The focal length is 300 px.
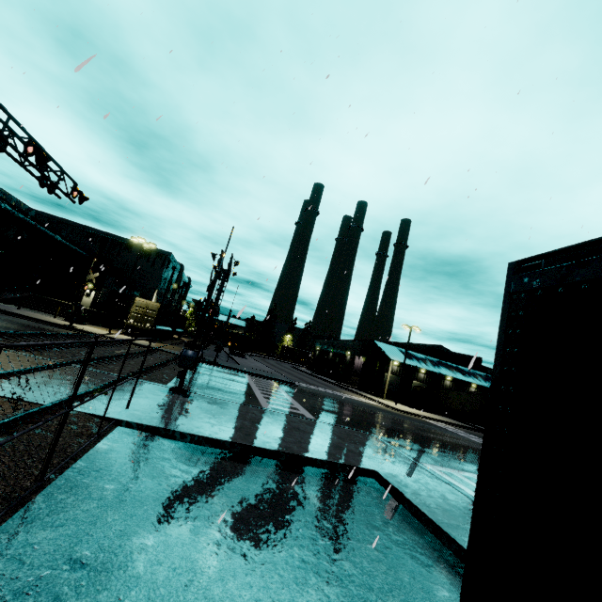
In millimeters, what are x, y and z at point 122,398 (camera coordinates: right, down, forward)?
(-5353, 2924, 9039)

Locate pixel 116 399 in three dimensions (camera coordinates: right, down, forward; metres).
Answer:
(-5.39, 2.87, 8.77)

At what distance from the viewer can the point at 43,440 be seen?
5.32m

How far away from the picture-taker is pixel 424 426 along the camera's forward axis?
2502 centimetres

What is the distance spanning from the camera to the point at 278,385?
26344 millimetres

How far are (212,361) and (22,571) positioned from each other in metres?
25.4

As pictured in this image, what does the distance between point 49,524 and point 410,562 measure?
571cm

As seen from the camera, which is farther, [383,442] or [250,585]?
[383,442]

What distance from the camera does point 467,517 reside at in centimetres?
702

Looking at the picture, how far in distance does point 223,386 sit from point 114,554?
14713 mm

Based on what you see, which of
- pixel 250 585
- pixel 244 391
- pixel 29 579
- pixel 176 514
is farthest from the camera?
pixel 244 391

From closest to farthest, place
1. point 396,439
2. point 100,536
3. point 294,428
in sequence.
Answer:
point 100,536, point 294,428, point 396,439

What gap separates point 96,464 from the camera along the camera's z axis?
5.28 metres

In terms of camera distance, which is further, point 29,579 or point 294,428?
point 294,428

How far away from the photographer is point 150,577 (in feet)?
11.6

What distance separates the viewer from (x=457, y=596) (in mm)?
4855

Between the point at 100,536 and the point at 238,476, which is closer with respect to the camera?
the point at 100,536

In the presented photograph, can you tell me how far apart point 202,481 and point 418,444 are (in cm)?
1360

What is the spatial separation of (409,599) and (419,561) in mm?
1262

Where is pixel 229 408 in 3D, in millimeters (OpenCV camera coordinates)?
(-2700, 4095, 11445)

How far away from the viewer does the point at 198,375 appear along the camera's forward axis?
19328mm

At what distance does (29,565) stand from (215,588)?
2045 mm

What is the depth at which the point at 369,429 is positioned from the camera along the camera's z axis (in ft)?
54.7
